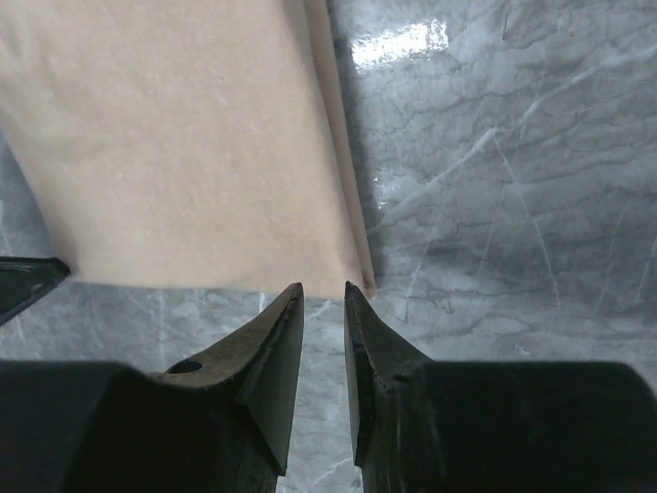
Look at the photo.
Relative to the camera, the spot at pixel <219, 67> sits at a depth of 16.8 cm.
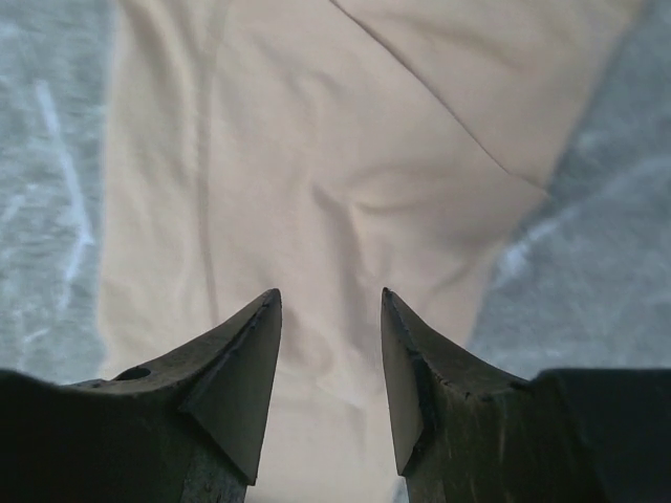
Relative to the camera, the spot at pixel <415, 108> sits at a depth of 20.4 cm.
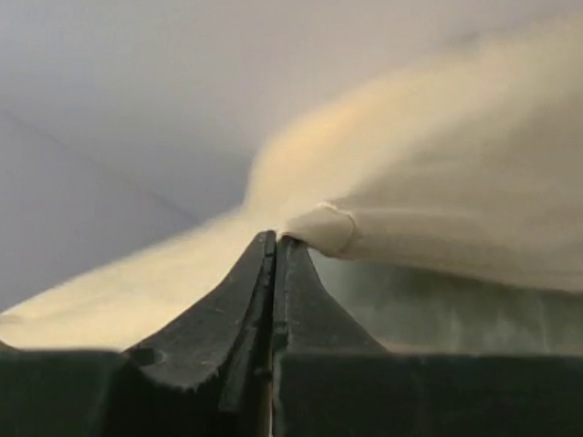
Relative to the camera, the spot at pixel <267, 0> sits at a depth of 58.2 cm.
